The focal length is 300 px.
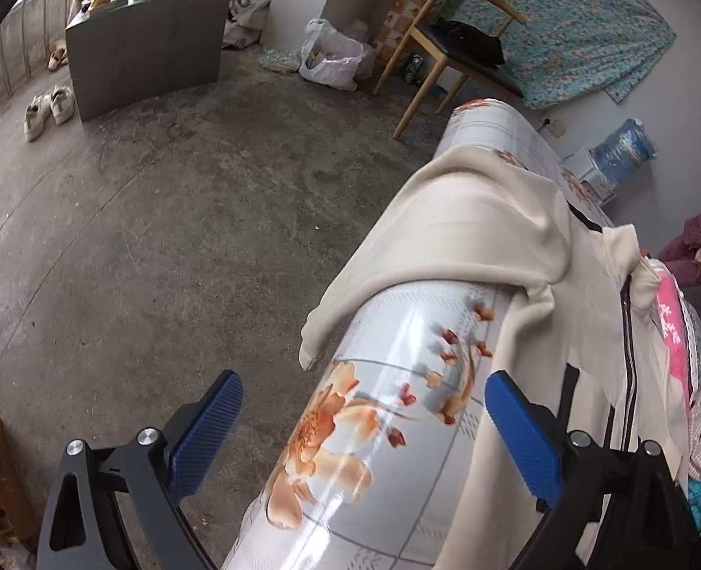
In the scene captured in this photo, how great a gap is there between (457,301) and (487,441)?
88 millimetres

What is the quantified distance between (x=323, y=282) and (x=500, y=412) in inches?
24.46

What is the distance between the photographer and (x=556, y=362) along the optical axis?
0.19 meters

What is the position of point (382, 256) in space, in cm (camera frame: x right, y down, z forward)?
(2.5, -2.3, 23.8)

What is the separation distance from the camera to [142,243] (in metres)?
0.57

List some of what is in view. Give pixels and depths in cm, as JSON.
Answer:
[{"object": "bed", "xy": [341, 516], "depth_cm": 11.2}]

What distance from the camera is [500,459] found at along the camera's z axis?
4.94 inches

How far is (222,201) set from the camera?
2.255 feet

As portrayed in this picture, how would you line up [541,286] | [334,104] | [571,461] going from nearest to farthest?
[571,461]
[541,286]
[334,104]

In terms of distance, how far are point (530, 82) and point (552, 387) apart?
1.71 meters

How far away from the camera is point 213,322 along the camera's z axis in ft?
1.87

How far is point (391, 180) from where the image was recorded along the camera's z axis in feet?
3.07

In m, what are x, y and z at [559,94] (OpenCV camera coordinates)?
(1.109, -1.044, 1.076)

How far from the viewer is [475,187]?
0.25 meters

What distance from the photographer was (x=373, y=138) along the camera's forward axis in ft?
3.29

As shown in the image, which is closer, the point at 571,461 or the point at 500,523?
the point at 571,461

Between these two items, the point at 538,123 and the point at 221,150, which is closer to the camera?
the point at 221,150

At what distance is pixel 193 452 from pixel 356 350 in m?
0.12
